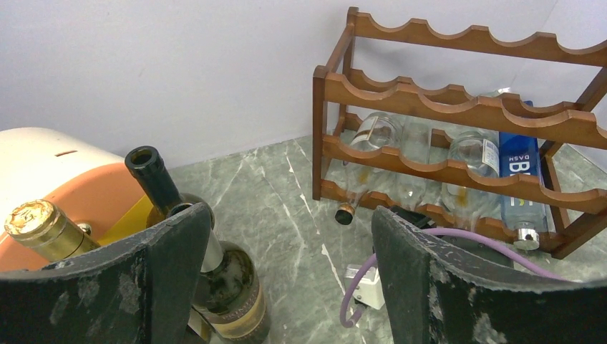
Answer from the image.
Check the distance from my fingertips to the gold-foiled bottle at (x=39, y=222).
167 millimetres.
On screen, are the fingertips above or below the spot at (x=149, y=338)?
Above.
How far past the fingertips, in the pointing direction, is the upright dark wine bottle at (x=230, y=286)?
21 millimetres.
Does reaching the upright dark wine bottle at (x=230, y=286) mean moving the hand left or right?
Left.
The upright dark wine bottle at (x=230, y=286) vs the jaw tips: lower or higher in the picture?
Lower.
